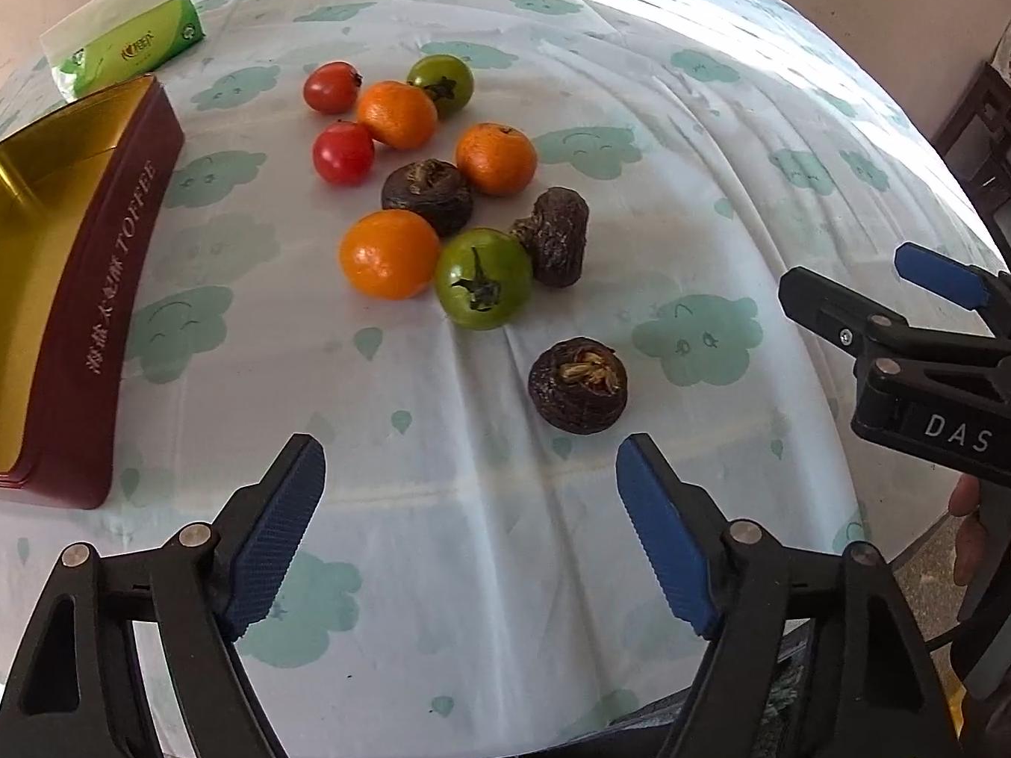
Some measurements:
### To reach the green tissue pack at (145,21), does the dark wrinkled fruit at (577,381) need to go left or right, judging by the image?
1: right
2: left
2

### Quick one: the dark wrinkled fruit at (577,381) wider than 5 centimetres?
1: Yes
2: No
2

### In the image, going from the dark wrinkled fruit at (577,381) to the green tissue pack at (145,21), is the direction up or down?
1: up
2: down
1

